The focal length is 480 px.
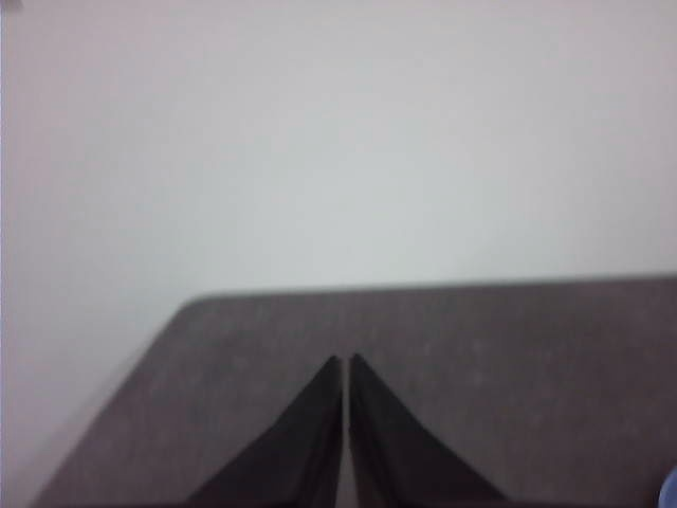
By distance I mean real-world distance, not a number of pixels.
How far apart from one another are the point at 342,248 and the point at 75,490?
1.529 feet

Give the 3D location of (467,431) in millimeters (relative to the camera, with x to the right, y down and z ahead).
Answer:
(120, 176, 481)

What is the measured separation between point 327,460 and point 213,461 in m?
0.42

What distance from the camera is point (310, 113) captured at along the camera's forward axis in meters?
0.69

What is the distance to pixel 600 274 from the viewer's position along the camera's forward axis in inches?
31.08

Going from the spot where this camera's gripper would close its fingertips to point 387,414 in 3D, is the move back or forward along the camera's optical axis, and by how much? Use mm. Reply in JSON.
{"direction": "back", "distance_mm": 33}

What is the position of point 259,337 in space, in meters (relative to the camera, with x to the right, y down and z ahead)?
(-0.123, 0.117, 0.679)

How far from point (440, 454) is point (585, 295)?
753 millimetres

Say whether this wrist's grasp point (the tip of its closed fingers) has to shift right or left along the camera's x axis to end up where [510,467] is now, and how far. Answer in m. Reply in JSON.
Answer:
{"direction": "right", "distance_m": 0.147}

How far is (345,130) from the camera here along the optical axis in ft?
2.30

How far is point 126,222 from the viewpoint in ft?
2.44

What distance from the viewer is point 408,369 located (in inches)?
22.99

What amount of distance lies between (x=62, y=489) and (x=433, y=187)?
0.58m

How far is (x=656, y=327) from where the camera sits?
647mm

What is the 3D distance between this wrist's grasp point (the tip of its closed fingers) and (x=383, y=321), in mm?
583

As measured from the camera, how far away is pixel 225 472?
0.244 ft

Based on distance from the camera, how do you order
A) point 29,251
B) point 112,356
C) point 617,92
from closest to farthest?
point 617,92 < point 29,251 < point 112,356

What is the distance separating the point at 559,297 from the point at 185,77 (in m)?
0.64

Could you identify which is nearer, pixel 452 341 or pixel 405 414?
pixel 405 414

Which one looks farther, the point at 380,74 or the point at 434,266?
the point at 434,266

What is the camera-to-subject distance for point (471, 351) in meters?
0.61

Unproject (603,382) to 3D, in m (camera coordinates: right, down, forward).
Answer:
(0.288, 0.144, 0.542)

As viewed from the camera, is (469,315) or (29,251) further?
(29,251)

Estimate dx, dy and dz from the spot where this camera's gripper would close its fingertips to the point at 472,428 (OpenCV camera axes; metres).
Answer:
(0.125, 0.144, 0.361)

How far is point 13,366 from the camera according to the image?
82.5 cm

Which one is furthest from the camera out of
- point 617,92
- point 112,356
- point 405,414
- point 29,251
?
point 112,356

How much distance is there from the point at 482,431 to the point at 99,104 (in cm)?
65.2
